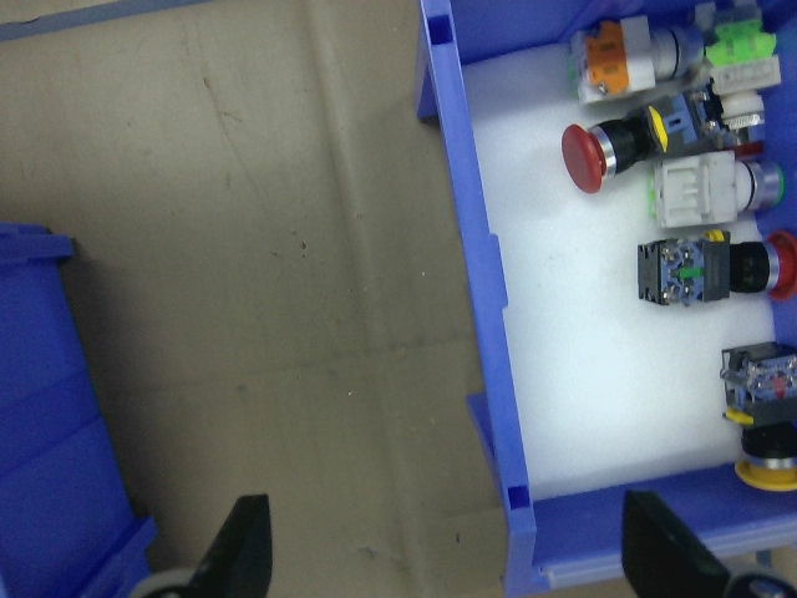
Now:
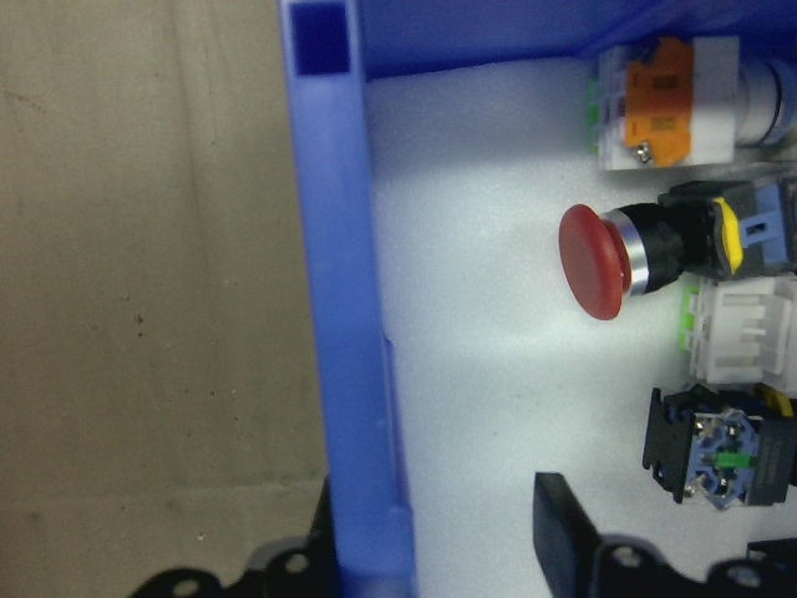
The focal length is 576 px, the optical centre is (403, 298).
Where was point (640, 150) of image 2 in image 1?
[600, 87]
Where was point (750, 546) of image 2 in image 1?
[725, 351]
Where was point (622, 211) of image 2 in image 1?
[596, 126]
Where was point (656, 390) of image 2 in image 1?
[640, 246]
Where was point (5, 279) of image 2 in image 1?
[219, 228]
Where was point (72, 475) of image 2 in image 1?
[265, 355]
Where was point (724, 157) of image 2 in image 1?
[650, 84]
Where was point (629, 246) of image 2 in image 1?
[602, 143]
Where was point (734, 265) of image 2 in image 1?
[664, 145]
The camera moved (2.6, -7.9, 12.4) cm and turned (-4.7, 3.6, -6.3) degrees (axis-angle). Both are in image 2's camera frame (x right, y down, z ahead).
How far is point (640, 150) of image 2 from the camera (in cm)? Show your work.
Match in image 1: (600, 87)
Lens distortion: small
With the camera's turn undone = (600, 87) rotated by (4.7, -3.6, 6.3) degrees = (591, 58)
Shift in y = 58 - 150 = -92 px
Pixels from centre = 58 - 298 = -240 px
Depth = (focal length · move down - pixels from centre · move ahead) / shift = (576 · (-7.9) - (-240) · 12.4) / (-92) = (-4550.4 - (-2976)) / (-92) = -1574.4 / (-92) = 17.1 cm
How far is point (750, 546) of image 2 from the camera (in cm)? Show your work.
Match in image 1: (725, 351)
Lens distortion: small
With the camera's turn undone = (725, 351) rotated by (4.7, -3.6, 6.3) degrees = (672, 334)
Shift in y = 334 - 546 = -212 px
Pixels from centre = 334 - 298 = 36 px
Depth = (focal length · move down - pixels from centre · move ahead) / shift = (576 · (-7.9) - 36 · 12.4) / (-212) = (-4550.4 - 446.4) / (-212) = -4996.8 / (-212) = 23.6 cm
